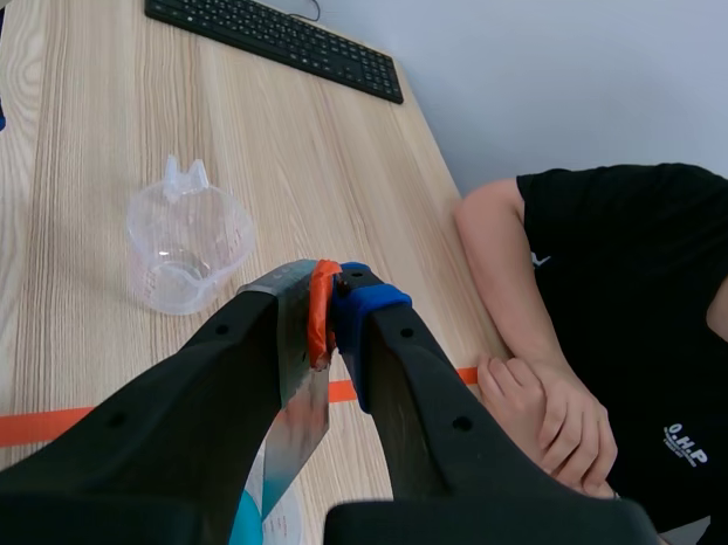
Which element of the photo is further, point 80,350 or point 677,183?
point 677,183

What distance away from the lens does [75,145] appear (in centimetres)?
43.8

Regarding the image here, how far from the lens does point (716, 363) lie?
0.502 meters

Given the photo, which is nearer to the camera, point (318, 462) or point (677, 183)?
point (318, 462)

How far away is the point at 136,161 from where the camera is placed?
46.4cm

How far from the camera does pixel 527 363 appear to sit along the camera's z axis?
0.515 meters

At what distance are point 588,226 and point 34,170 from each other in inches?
23.97

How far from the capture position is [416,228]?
24.91 inches

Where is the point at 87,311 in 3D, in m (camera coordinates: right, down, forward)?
(-0.219, 0.031, 0.364)

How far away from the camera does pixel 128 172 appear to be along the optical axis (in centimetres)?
45.3

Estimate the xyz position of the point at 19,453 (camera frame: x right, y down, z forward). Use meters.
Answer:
(-0.222, 0.117, 0.296)

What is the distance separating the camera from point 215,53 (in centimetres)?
62.2

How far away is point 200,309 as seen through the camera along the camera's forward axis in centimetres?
40.2

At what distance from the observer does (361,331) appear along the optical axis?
0.103m

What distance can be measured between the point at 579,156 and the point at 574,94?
11.3 centimetres

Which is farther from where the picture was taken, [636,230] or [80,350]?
[636,230]

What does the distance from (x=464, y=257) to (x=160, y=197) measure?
41.9 cm

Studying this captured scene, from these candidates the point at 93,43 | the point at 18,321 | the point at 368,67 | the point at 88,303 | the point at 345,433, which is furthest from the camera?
the point at 368,67

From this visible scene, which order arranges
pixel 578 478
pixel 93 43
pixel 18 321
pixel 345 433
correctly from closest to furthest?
pixel 18 321 < pixel 345 433 < pixel 578 478 < pixel 93 43

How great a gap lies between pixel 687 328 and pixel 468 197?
12.62 inches

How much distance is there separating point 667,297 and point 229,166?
53.7 centimetres

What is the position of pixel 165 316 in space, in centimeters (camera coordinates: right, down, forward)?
(-17.0, 3.8, 39.5)

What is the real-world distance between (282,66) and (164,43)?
16.9 centimetres
